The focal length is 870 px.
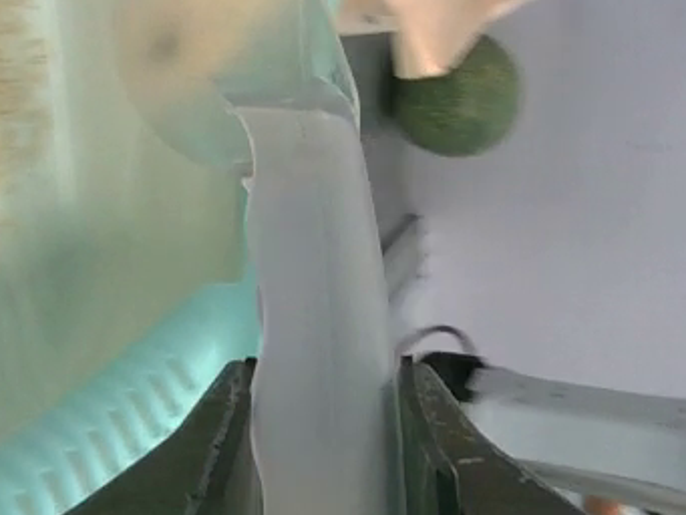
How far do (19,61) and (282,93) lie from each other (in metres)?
0.265

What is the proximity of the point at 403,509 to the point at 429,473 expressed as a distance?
3.0 cm

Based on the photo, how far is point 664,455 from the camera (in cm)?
61.9

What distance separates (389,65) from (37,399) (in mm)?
504

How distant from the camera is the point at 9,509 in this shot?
0.942ft

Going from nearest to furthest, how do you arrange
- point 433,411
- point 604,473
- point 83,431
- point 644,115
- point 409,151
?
1. point 433,411
2. point 83,431
3. point 604,473
4. point 644,115
5. point 409,151

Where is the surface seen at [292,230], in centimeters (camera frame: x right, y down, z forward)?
(-0.8, -0.4, 14.2)

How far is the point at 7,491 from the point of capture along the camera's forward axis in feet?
0.949

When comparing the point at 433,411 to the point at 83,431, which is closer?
the point at 433,411

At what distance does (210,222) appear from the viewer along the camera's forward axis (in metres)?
0.427

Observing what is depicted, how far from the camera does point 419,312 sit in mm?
1033

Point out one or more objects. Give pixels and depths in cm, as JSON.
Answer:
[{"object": "green ball", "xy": [459, 95], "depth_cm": 77.3}, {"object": "litter box", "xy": [81, 423], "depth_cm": 32.2}, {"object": "scoop", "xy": [310, 304], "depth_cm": 13.5}]

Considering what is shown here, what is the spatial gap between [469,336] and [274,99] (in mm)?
912

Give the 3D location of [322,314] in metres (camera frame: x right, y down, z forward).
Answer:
(-0.003, 0.009, 0.134)

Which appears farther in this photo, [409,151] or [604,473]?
[409,151]

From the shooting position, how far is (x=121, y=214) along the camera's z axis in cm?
46.0

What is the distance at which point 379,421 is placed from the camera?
0.126 m

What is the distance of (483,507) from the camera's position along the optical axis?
82 mm
